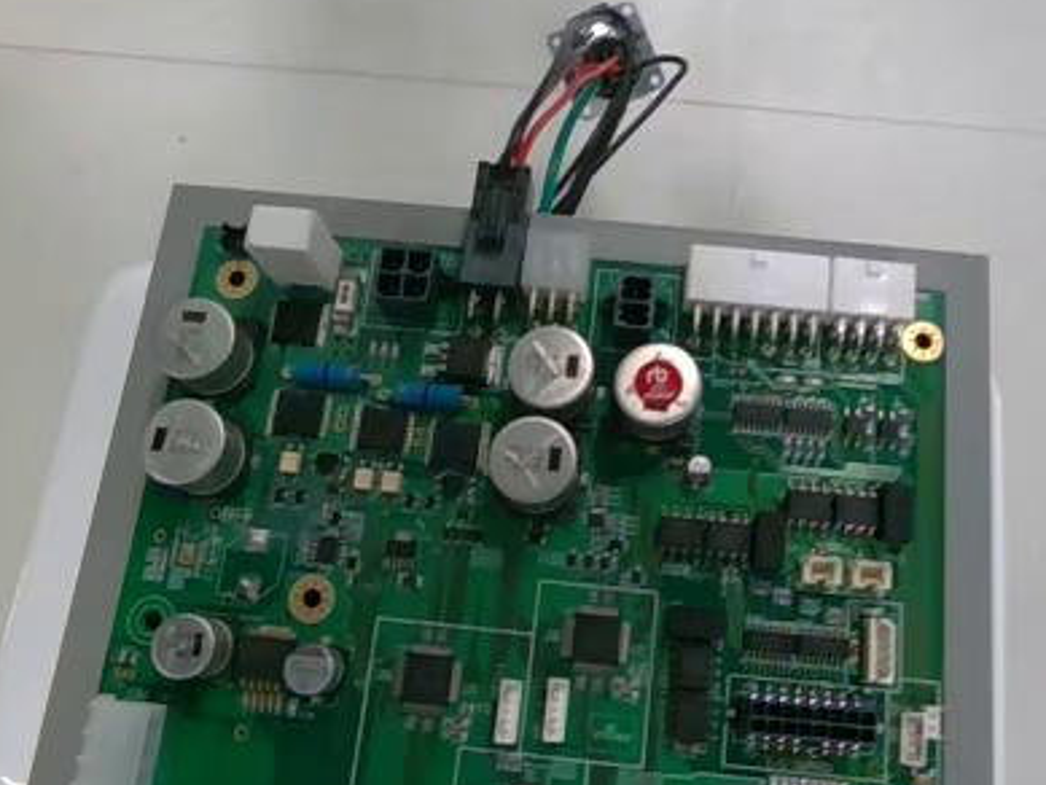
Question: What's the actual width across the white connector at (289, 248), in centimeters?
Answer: 2.1 centimeters

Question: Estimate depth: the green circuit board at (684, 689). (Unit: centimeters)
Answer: 21.5 centimeters

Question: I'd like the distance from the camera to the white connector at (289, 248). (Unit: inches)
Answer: 8.8 inches

